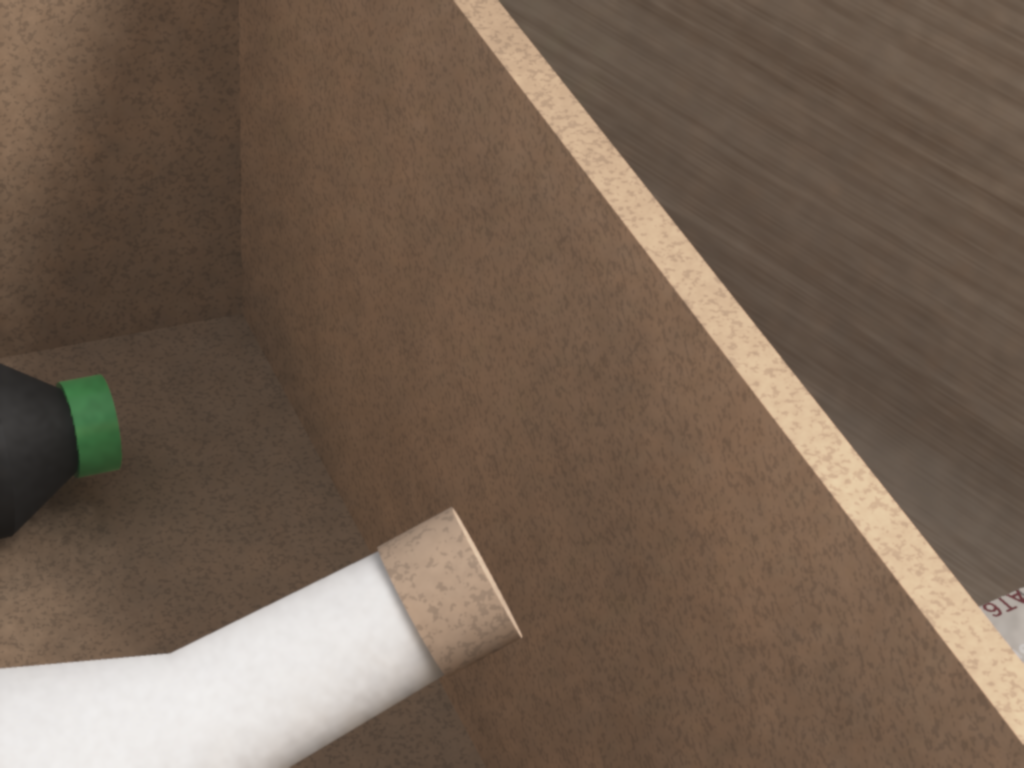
| distance from camera to point 546,272 | 24 inches |
| lens-to-point 332,101 distance | 29 inches |
| viewer distance to point 253,578 | 31 inches |
